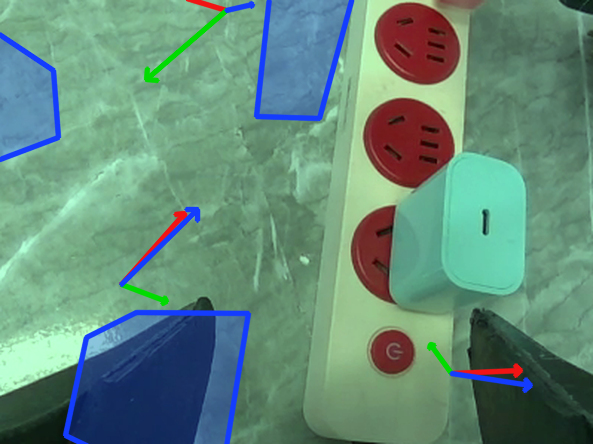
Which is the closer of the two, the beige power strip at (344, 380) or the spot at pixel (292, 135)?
beige power strip at (344, 380)
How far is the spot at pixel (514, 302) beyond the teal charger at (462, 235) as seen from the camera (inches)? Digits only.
3.2
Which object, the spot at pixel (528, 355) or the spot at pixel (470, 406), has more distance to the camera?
spot at pixel (470, 406)
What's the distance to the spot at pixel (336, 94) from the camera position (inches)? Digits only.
10.0
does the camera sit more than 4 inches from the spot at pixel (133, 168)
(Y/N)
Y
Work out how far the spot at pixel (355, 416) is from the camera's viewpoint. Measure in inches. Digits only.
7.4
